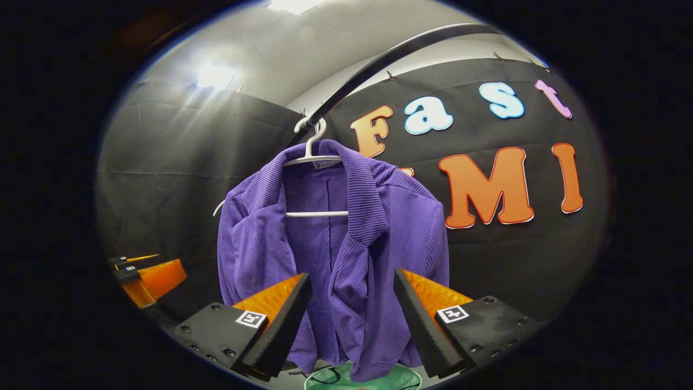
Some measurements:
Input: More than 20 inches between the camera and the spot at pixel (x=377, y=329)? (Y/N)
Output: N
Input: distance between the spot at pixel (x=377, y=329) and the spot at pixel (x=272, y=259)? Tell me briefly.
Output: About 8.2 inches, straight-line.
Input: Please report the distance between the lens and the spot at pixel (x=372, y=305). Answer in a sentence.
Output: That's 8.1 inches.
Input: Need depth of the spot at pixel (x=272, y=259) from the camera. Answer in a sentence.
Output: It's about 9.1 inches away.
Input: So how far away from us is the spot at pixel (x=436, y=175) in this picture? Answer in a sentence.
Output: It's roughly 25.5 inches from the lens.
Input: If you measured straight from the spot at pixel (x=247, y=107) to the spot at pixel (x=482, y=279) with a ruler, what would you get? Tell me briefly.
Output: Somewhere around 60.0 inches.
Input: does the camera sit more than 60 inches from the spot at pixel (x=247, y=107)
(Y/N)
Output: N
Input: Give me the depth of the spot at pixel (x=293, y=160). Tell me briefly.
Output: About 10.9 inches from the camera.
